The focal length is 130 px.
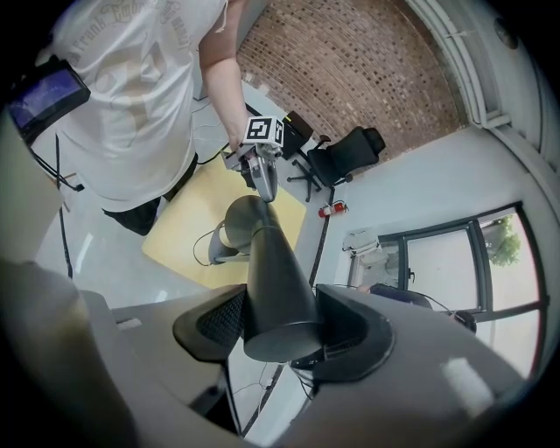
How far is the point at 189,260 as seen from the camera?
424 mm

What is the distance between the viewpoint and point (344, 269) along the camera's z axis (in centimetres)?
149.1

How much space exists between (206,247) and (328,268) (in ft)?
4.73

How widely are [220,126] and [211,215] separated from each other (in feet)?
5.15

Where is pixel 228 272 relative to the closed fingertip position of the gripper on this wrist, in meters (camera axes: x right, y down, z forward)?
(-0.208, 0.152, 0.386)

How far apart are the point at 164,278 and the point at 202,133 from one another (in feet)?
5.12

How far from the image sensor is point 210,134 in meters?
1.30

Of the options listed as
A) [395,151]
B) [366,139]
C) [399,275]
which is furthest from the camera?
[395,151]

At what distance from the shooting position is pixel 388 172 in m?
1.47

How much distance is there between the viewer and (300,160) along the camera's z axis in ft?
6.68

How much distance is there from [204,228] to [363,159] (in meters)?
1.77

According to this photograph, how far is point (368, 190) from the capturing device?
1.64 meters

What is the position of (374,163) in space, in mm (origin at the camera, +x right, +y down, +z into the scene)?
(1131, -716, 1351)

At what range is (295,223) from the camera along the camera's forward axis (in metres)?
0.75

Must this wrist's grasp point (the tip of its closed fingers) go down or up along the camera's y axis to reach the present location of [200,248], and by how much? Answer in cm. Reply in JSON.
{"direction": "down", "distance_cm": 4.8}

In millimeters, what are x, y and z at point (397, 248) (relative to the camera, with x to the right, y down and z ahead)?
(1406, 322, 1301)

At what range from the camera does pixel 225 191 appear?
562 millimetres

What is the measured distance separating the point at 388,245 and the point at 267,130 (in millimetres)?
1874

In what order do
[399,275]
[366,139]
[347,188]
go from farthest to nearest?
1. [347,188]
2. [366,139]
3. [399,275]

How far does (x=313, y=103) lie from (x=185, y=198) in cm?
190.8

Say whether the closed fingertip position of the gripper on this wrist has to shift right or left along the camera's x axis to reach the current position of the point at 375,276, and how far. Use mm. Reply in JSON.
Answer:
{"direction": "right", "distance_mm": 1165}

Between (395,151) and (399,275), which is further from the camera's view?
(395,151)

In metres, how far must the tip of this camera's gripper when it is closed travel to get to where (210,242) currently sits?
0.46

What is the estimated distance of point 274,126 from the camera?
24.1 cm

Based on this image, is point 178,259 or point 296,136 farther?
point 296,136

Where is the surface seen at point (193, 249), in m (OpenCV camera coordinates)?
(-0.335, 0.106, 0.441)

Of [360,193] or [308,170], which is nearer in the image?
[360,193]
